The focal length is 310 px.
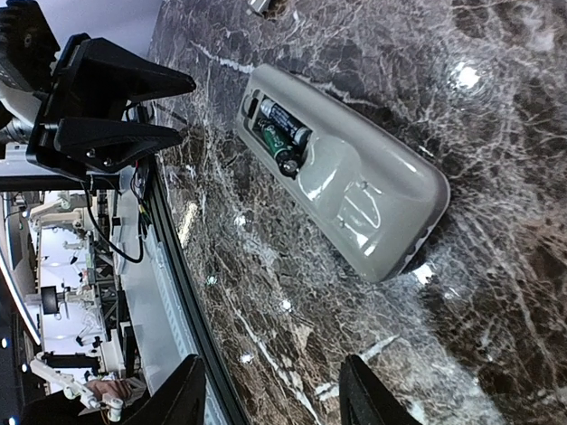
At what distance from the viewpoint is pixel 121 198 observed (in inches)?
27.77

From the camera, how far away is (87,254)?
3144 mm

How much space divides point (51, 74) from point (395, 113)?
0.20 metres

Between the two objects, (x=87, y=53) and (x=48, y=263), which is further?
(x=48, y=263)

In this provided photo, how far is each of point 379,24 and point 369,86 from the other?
30 mm

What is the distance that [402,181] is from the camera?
93mm

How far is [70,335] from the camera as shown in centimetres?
270.1

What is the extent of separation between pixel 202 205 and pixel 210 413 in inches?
9.13

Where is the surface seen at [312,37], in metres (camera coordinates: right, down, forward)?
(0.016, -0.095, 0.150)

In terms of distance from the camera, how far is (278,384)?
0.612 ft

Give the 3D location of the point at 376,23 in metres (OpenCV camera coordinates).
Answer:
(0.042, -0.085, 0.117)

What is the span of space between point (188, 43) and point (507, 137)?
0.34m

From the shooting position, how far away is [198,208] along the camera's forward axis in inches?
11.16

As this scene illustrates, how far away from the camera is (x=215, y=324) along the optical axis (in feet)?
0.86

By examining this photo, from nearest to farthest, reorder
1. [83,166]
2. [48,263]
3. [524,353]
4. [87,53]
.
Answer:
1. [524,353]
2. [87,53]
3. [83,166]
4. [48,263]

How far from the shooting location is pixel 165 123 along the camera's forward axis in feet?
1.24

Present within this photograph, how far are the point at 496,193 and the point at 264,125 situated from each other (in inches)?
4.35

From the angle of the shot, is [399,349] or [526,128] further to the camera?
[399,349]

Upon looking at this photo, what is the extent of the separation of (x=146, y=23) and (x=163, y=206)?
0.40 meters

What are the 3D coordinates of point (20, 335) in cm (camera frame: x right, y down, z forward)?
(-327.0, 155.0, 267.3)

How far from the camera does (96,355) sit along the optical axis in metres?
0.83

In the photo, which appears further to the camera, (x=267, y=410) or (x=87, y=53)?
(x=267, y=410)

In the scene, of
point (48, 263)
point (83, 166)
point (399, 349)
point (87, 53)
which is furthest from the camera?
point (48, 263)
